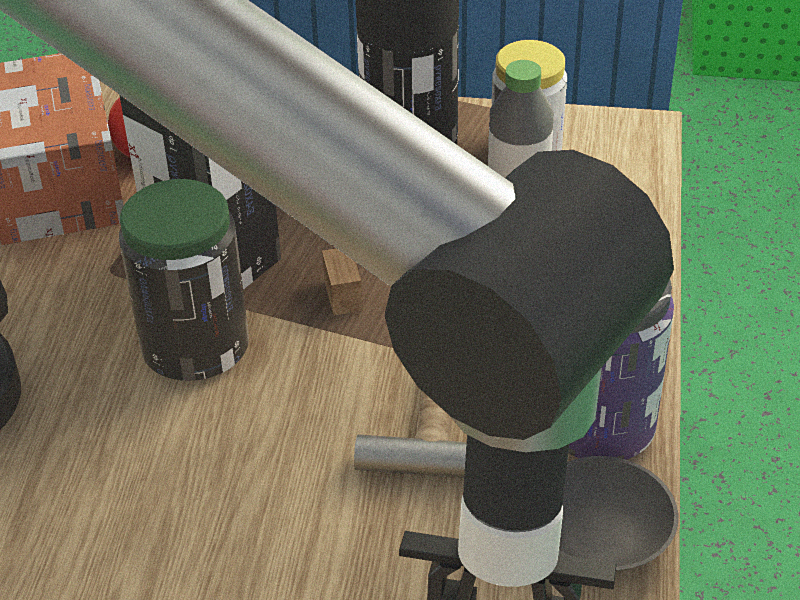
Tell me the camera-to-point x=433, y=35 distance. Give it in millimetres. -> Around 1232 mm
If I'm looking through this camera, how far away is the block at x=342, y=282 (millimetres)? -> Around 1209 mm
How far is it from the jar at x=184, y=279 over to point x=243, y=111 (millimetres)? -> Around 402 mm
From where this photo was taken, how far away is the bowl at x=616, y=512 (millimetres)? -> Around 1069 mm
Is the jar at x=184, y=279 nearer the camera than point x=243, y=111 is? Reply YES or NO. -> NO
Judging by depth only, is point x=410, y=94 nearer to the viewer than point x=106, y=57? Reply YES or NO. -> NO
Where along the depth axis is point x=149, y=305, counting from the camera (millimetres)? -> Around 1122 mm
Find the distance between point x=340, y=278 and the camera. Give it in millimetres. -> Around 1213 mm
